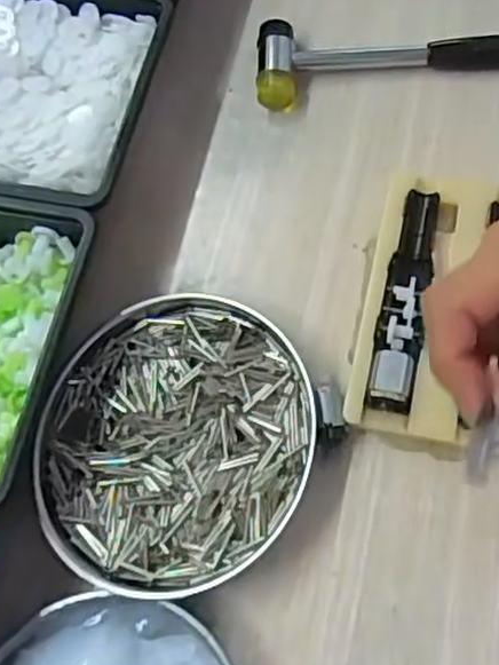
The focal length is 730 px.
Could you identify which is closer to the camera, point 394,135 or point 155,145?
point 394,135

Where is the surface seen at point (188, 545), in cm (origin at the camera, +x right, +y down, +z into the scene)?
(-2.5, 9.4, 37.7)

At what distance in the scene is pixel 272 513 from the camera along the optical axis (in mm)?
372

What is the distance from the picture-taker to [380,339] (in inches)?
14.69

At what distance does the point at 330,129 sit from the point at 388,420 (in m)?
0.18

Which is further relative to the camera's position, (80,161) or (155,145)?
(155,145)

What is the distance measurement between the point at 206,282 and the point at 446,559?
0.19m

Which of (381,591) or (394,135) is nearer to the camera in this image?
(381,591)

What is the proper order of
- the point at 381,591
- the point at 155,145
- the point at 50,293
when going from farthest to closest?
the point at 155,145
the point at 50,293
the point at 381,591

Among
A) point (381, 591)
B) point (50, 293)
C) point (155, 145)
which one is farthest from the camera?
point (155, 145)

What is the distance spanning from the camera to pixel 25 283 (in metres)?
0.41

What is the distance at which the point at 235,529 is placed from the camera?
1.230 ft

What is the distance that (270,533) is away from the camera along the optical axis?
36.5 centimetres

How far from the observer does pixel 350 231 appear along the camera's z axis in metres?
0.42

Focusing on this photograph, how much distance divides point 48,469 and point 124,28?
9.74 inches

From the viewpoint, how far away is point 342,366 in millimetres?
399

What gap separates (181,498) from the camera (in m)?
0.38

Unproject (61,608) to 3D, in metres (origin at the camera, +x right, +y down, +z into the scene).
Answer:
(-0.079, 0.116, 0.377)

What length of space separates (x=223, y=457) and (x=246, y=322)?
0.07 meters

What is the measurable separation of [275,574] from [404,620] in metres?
0.06

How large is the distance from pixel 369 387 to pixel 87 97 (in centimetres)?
23.0

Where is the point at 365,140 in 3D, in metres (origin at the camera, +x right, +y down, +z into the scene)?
(0.070, -0.117, 0.428)

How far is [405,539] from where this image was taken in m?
0.37
